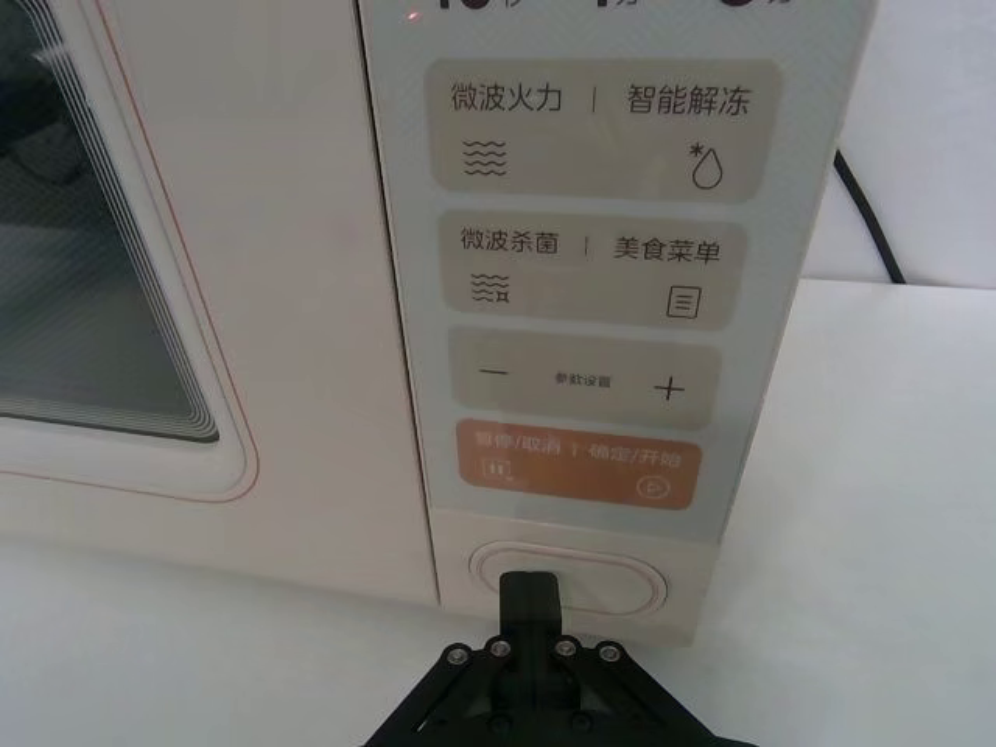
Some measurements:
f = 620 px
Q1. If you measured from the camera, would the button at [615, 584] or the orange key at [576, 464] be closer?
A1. The orange key

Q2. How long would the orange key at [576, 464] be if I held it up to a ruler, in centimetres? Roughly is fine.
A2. Approx. 6 centimetres

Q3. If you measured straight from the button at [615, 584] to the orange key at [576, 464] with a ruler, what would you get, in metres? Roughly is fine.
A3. Approx. 0.05 metres

